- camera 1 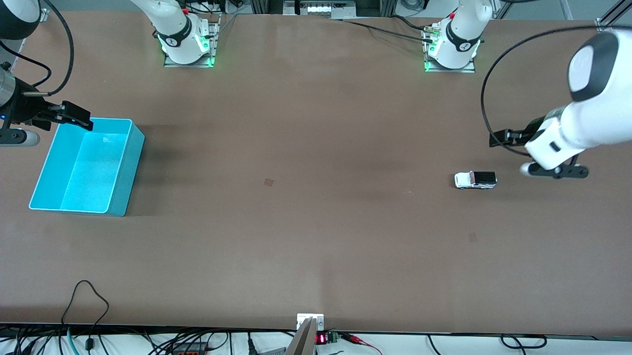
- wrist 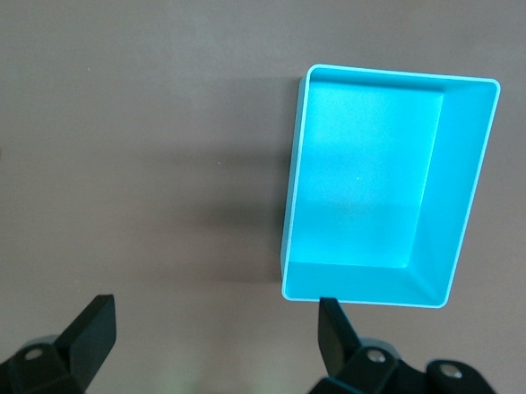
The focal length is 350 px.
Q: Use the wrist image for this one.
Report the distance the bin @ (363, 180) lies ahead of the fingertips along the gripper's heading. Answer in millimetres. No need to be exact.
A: I'd say 388 mm.
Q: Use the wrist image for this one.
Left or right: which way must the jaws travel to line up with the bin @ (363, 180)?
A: Easy: right.
